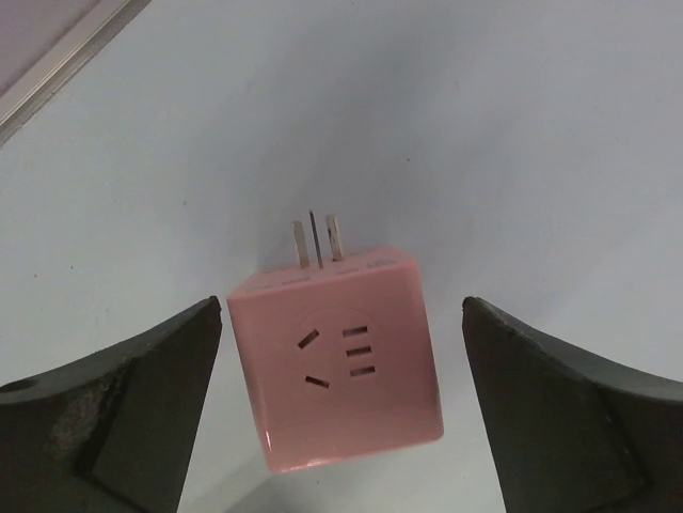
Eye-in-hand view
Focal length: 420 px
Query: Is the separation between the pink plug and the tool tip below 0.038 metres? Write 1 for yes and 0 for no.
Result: 1
